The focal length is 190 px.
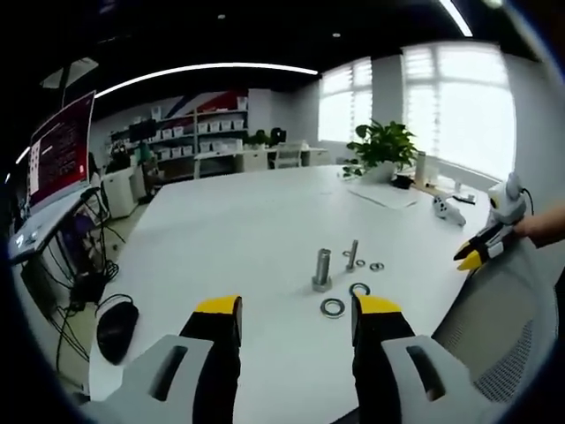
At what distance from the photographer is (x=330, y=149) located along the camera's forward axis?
404.7 cm

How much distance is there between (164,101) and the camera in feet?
12.404

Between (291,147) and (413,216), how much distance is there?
2.909 metres

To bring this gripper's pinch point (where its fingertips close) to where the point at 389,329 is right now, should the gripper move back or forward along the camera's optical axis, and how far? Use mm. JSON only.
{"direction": "back", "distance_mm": 57}

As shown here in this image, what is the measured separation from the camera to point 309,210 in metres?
0.571

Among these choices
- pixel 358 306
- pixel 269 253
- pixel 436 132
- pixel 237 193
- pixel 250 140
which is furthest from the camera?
pixel 250 140

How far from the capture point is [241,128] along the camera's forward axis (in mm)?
4961

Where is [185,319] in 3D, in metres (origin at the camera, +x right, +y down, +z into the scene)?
(-0.153, 0.149, 0.203)

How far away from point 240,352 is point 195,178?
3388mm

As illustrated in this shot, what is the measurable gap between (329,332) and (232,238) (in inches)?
11.86

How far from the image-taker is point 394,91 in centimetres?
210.6

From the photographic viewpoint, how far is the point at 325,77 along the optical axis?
12.174ft

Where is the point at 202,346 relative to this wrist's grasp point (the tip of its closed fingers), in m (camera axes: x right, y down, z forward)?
(-0.032, 0.001, -0.072)

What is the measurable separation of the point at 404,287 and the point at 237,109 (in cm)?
593.4

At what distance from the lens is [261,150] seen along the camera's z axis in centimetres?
304.5

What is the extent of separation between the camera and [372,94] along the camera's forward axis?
251.9cm

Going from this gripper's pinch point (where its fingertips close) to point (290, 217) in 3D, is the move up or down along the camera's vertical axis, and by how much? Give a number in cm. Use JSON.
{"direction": "up", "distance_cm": 4.3}

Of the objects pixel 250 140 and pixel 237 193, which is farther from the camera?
pixel 250 140

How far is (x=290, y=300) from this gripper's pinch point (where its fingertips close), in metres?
0.152

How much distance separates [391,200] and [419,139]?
2.152m

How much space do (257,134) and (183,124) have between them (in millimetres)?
2758

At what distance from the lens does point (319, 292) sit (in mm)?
271

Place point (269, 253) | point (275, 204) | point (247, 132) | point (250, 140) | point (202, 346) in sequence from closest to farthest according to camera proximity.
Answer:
point (202, 346)
point (269, 253)
point (275, 204)
point (250, 140)
point (247, 132)

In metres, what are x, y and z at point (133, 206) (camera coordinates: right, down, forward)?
(-2.998, -0.166, 2.552)

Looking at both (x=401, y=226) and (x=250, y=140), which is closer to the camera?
(x=401, y=226)

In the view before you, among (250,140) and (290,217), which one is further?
(250,140)

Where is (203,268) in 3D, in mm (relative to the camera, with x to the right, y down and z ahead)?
(-168, 100, 312)
